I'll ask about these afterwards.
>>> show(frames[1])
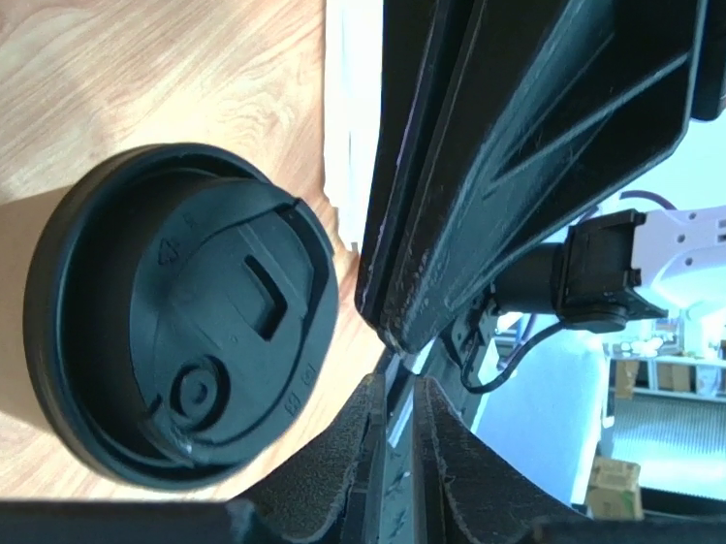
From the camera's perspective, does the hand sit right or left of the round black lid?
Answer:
Right.
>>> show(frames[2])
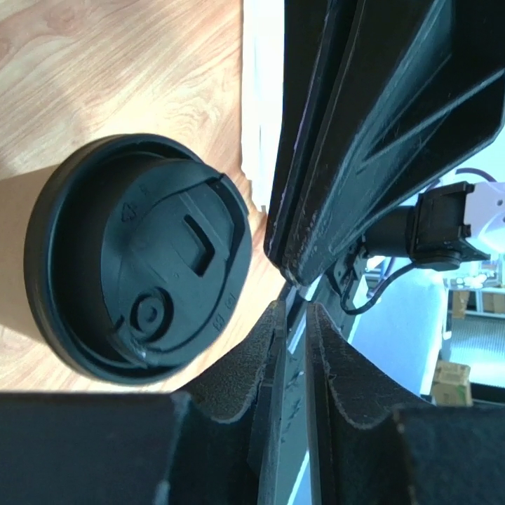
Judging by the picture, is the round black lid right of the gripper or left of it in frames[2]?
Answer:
Left.
